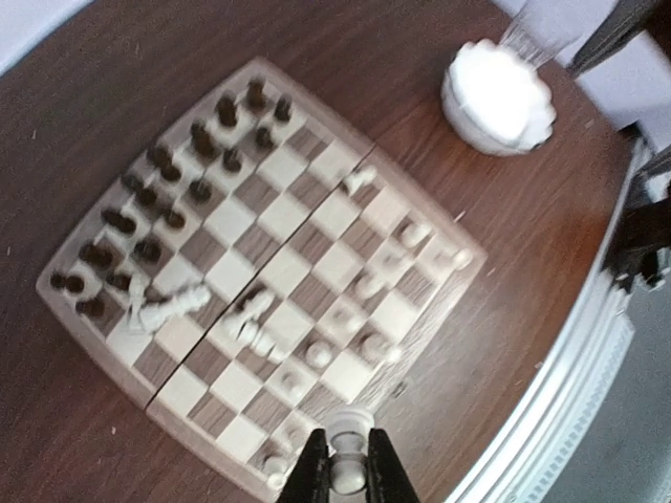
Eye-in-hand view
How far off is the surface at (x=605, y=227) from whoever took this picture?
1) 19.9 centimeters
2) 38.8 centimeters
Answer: 2)
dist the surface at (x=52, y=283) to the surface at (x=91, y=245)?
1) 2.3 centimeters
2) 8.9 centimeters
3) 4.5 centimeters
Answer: 3)
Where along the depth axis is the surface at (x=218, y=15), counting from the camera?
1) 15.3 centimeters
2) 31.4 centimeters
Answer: 2)
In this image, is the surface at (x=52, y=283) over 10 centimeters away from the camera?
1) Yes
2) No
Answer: 1)
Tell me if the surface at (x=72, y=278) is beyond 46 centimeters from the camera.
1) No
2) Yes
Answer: 1)
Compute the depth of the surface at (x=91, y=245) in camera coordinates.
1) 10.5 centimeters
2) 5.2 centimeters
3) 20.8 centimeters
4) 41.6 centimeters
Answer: 3)
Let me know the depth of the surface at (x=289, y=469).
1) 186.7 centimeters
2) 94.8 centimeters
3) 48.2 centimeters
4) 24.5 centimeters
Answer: 4)
